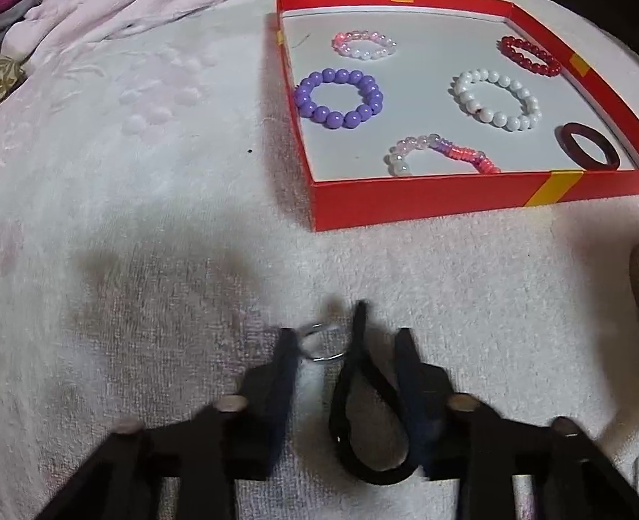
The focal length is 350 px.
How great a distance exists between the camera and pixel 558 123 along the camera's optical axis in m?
0.20

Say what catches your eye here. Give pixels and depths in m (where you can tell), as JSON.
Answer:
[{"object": "dark red bangle", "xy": [588, 146]}, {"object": "small silver ring", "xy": [318, 342]}, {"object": "red tray", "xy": [484, 195], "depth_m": 0.146}, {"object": "black hair tie", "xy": [371, 404]}]

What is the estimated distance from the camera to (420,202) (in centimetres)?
14.7

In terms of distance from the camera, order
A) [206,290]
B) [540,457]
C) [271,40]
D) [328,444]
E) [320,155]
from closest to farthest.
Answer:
[540,457]
[328,444]
[206,290]
[320,155]
[271,40]

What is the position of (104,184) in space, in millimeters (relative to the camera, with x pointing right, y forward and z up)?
(-130, 178, 44)

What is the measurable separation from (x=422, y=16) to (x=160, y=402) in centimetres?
37.1

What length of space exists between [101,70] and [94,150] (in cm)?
15.2

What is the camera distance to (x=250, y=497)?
105 millimetres

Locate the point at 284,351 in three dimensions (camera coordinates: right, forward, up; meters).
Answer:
(-0.011, 0.106, -0.028)

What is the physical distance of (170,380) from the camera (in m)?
0.12

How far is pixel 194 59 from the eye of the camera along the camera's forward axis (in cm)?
24.4

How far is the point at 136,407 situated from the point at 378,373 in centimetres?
9.9

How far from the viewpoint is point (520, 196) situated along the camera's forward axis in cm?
15.1

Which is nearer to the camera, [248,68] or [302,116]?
[302,116]

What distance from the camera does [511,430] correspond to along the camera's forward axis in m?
0.07

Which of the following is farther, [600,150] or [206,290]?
[600,150]

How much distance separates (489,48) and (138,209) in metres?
0.31

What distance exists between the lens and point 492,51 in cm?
24.2
